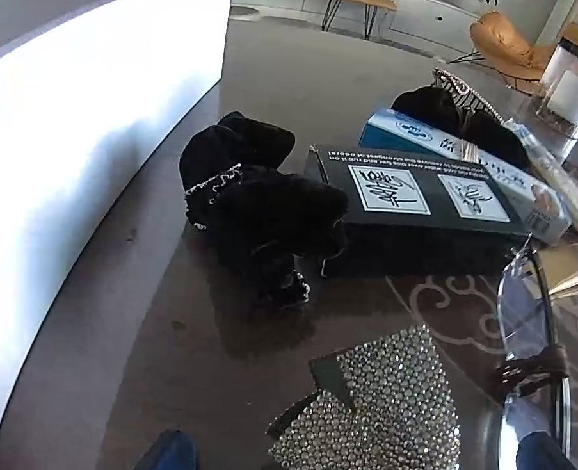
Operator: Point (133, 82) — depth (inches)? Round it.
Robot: 7in
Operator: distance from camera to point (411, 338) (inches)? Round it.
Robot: 3in
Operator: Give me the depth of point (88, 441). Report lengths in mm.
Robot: 110mm
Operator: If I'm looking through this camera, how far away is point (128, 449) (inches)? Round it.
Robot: 4in
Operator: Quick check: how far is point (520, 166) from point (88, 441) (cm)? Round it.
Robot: 29cm
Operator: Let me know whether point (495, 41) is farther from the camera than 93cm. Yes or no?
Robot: Yes
